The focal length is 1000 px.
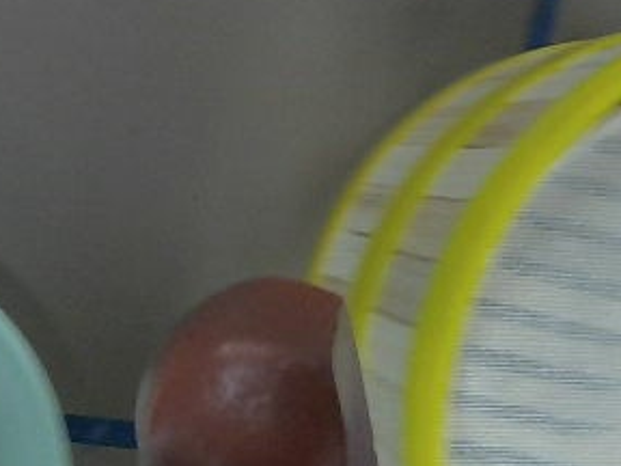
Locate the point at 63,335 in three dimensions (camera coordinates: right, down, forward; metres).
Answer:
(-0.090, 0.037, 0.357)

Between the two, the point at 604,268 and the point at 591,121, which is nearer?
the point at 591,121

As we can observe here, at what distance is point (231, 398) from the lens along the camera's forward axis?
0.145 metres

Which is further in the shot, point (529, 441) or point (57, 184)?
point (57, 184)

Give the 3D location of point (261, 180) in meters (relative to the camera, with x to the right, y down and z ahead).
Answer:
(-0.018, -0.020, 0.371)

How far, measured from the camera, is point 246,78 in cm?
36.7

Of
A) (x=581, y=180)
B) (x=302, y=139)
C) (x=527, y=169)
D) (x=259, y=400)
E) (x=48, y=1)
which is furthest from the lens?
(x=302, y=139)

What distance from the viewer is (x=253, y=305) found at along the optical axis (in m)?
0.157

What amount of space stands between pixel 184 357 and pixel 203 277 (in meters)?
0.219

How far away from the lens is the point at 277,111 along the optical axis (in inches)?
14.60

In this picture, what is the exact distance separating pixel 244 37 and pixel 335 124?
1.84 inches

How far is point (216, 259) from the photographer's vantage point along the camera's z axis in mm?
369

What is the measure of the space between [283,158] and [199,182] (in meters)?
0.033

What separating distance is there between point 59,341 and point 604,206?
0.189 meters

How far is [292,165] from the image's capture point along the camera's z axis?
0.374 metres

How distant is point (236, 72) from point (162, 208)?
0.057 meters

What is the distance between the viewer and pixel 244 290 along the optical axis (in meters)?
0.163

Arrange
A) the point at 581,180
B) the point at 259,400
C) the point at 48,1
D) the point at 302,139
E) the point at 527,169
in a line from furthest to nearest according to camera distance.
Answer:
1. the point at 302,139
2. the point at 48,1
3. the point at 581,180
4. the point at 527,169
5. the point at 259,400

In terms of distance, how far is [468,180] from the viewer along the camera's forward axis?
0.924ft

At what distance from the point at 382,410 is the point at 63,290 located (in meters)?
0.133

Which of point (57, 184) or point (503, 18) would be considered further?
point (503, 18)

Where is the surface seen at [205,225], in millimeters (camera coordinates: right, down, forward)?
(-39, -3, 367)

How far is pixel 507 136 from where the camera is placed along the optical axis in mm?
281
